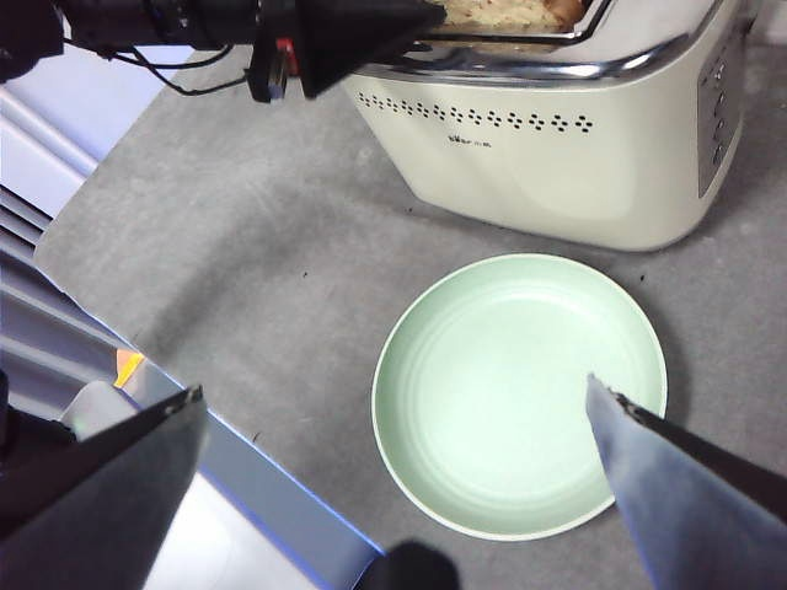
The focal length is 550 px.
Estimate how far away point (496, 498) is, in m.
0.36
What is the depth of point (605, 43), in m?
0.27
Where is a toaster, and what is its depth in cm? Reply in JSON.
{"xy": [592, 134], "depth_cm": 30.2}
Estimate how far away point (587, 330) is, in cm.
39.1
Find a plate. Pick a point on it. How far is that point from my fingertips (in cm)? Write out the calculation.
Where the fingertips would meet: at (402, 400), depth ≈ 13.4 cm
Plate: at (485, 436), depth ≈ 38.5 cm
Forward = object depth - fingertip depth = 38.5 - 13.4 = 25.1 cm
Right of the fingertips ≈ 5.7 cm
Down from the fingertips ≈ 7.4 cm
Total distance = √(forward² + right² + down²) = √(25.1² + 5.7² + 7.4²) = 26.8 cm
